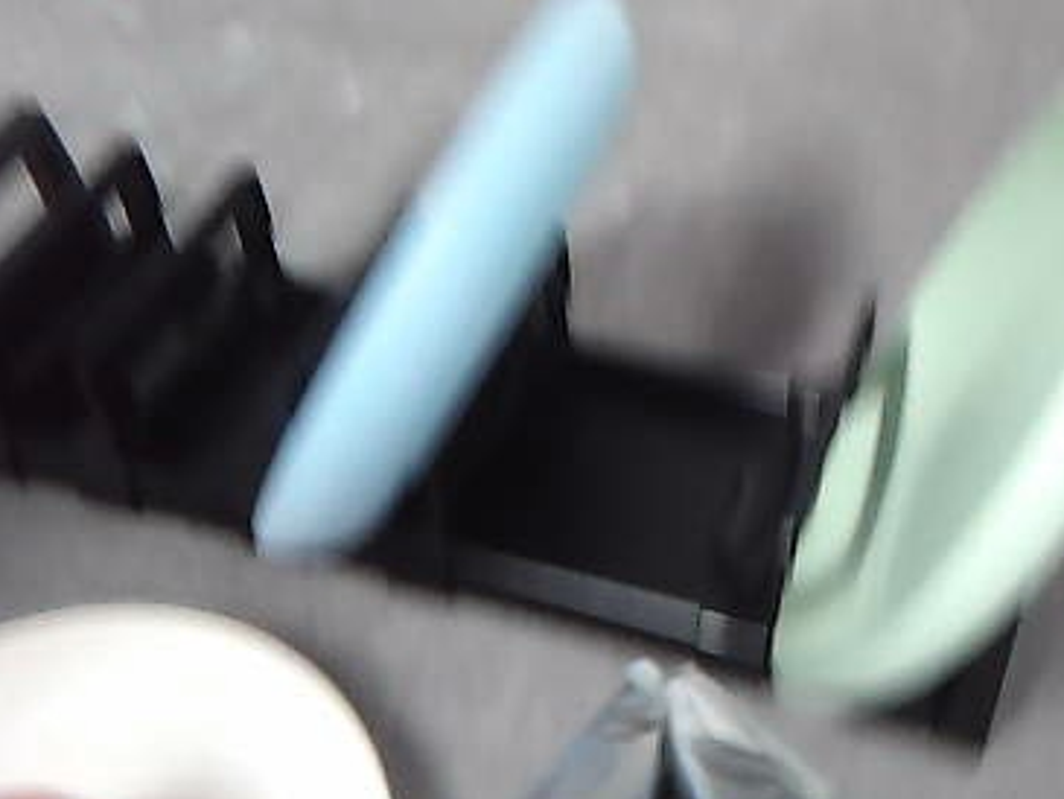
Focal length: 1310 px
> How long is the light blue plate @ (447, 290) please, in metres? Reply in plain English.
Roughly 0.178 m.
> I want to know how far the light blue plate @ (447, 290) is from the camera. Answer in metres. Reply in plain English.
About 0.310 m from the camera.
